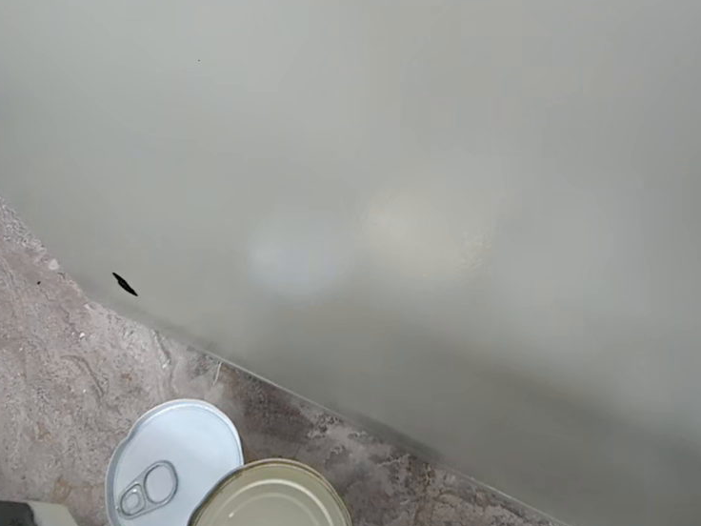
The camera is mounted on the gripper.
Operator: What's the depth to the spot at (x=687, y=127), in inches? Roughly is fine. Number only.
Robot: 5
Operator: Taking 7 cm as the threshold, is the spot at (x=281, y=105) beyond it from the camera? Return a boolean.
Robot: True
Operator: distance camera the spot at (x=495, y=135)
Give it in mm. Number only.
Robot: 145
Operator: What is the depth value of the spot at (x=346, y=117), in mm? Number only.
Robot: 164
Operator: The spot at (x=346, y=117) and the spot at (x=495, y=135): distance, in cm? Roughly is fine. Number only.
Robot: 4
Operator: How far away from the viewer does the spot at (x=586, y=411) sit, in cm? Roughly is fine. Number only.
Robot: 23
